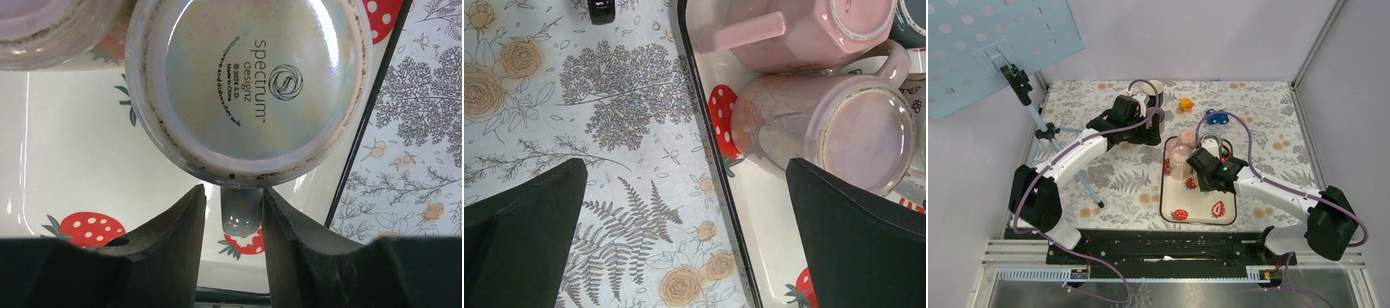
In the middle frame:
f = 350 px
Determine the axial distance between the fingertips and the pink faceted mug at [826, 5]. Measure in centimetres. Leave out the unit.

9.4

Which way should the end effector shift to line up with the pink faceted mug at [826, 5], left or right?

right

